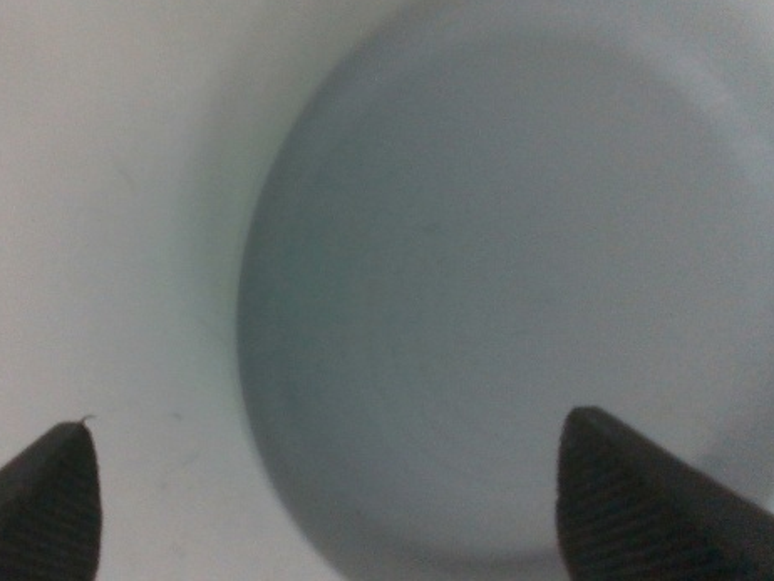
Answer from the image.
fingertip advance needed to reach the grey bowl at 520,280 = 10.8 centimetres
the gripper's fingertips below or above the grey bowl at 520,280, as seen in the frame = below
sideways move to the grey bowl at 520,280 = 6.0 centimetres right
